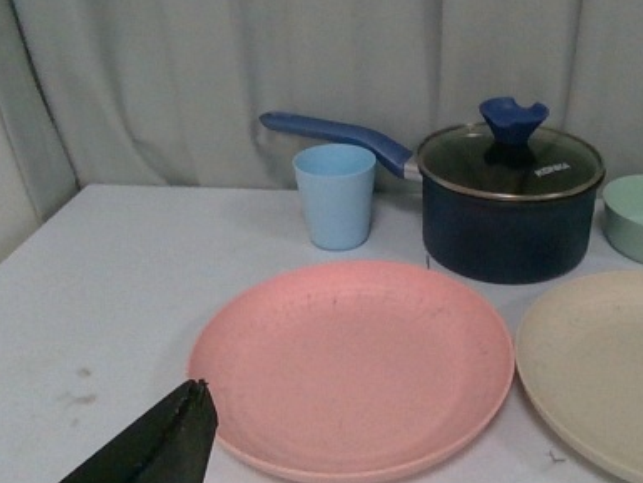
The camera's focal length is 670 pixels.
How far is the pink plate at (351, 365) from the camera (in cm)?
44.8
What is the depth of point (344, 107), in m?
0.670
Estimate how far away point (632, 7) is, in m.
0.593
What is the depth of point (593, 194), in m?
0.578
